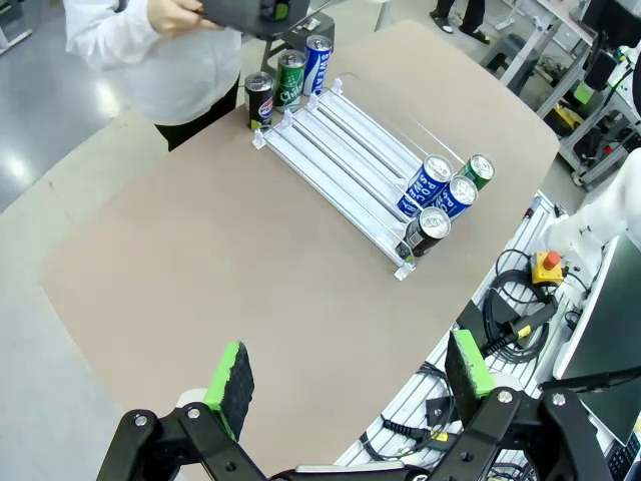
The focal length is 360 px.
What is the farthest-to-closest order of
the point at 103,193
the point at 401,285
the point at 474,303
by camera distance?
the point at 103,193 > the point at 474,303 > the point at 401,285

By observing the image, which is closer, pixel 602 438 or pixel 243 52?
pixel 602 438

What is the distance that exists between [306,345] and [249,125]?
429 millimetres

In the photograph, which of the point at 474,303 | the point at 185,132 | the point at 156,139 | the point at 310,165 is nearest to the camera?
the point at 310,165

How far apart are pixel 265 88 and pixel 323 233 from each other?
0.277 metres

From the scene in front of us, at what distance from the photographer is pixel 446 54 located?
2.962ft

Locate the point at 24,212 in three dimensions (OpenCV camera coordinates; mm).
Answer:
(-1478, -153, 1385)

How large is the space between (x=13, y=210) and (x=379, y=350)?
6.144 feet

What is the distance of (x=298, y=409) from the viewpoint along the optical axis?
1.711 feet

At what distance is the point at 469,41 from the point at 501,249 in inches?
97.69

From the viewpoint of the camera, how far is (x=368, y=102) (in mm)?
766

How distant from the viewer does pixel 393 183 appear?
2.256 ft

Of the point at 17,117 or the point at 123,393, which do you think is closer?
the point at 123,393

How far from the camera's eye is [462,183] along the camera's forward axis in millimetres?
546

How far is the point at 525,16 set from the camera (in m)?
2.782

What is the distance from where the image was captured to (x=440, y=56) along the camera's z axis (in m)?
0.891

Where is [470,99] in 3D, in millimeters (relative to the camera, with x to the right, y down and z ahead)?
(392, -375, 840)

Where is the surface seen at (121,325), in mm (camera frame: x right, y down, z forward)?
(-322, 133, 520)

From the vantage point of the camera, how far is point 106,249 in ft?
1.832

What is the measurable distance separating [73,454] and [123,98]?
180.4 cm

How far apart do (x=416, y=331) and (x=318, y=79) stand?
1.757ft

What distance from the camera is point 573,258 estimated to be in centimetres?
80.0
